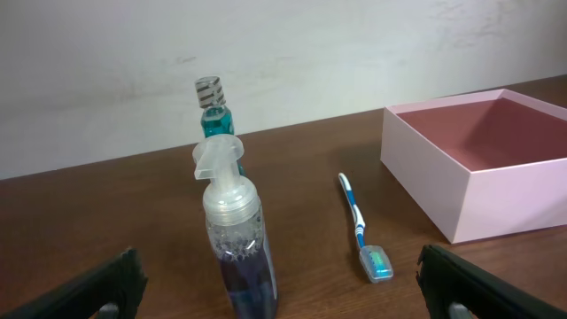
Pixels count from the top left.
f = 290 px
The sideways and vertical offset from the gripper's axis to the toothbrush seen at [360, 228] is 9 cm right and 15 cm down.
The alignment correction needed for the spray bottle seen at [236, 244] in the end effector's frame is 3 cm left and 6 cm down.
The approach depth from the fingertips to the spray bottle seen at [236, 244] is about 8 cm.
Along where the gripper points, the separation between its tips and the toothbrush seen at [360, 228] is 20 cm.
